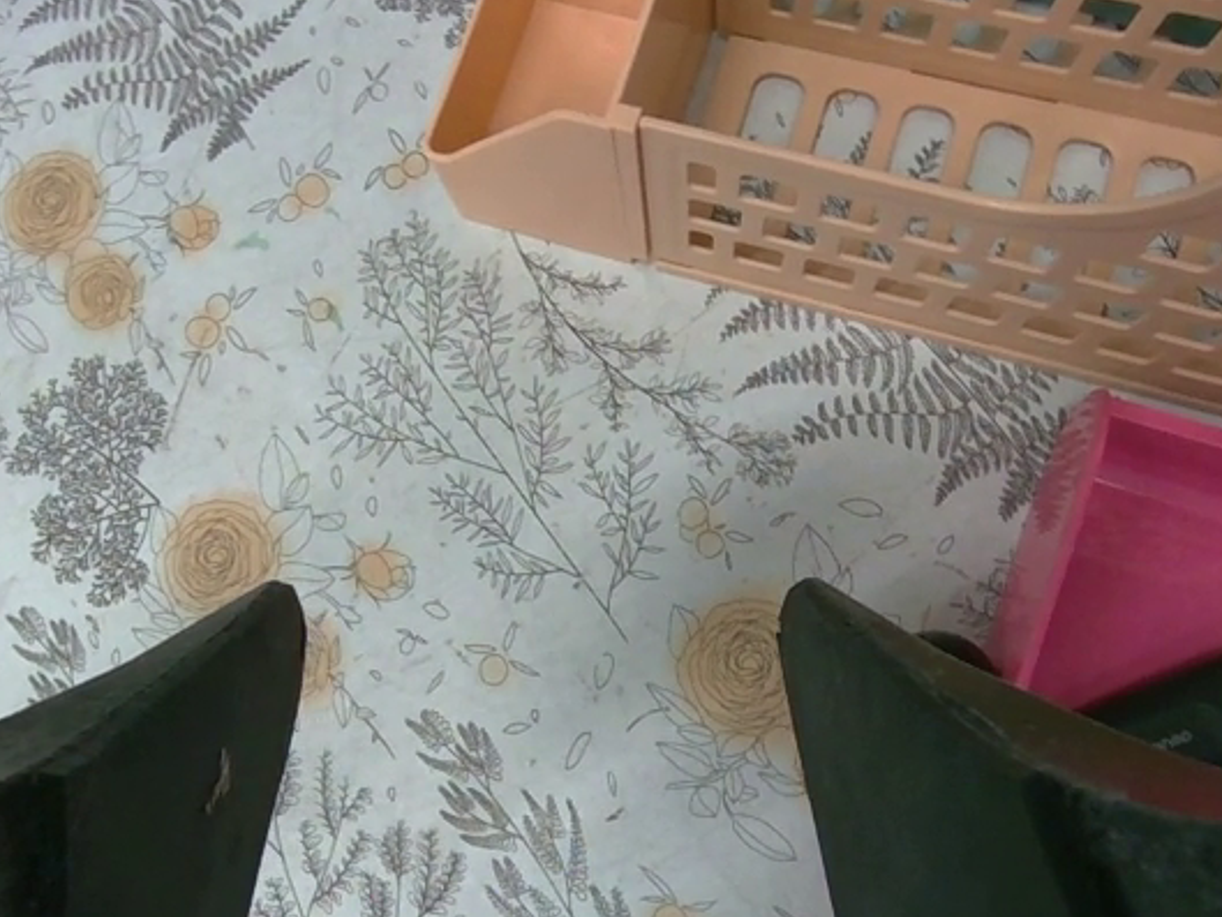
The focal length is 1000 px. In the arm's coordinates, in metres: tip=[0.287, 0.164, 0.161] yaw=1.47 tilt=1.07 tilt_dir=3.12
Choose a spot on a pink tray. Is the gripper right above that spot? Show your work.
Pink tray: at (1206, 537)
Going straight down, the gripper lands at: (624, 638)
Gap right in the picture: about 0.164 m
Gap up in the picture: about 0.026 m
Picture right, in the arm's axes = (cos(yaw), sin(yaw)) = (cos(1.47), sin(1.47)) = (0.101, 0.995)
Picture up, in the arm's axes = (-sin(yaw), cos(yaw)) = (-0.995, 0.101)
Move = gap right * picture right + gap up * picture up = 0.164 * (0.101, 0.995) + 0.026 * (-0.995, 0.101) = (-0.009, 0.166) m
New position = tip + move = (0.287, 0.164) + (-0.009, 0.166) = (0.278, 0.330) m
Distance to move = sqrt((-0.009)^2 + 0.166^2) = 0.166 m
Lined up (within 0.02 m)? 0.166 >= 0.02, so no
